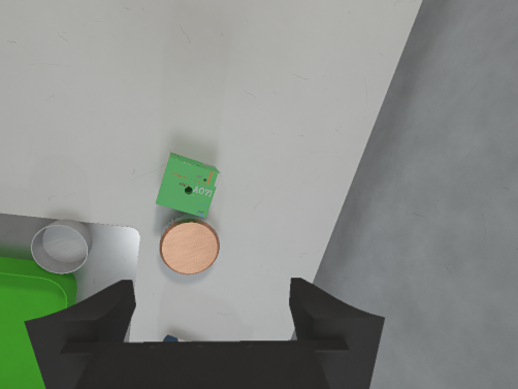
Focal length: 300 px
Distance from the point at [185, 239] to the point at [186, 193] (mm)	77 mm
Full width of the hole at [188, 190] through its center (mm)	10 mm
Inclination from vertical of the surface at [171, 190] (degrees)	90 deg
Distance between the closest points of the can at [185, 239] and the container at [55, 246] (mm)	93 mm
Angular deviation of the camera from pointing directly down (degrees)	19 deg
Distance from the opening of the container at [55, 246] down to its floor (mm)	27 mm
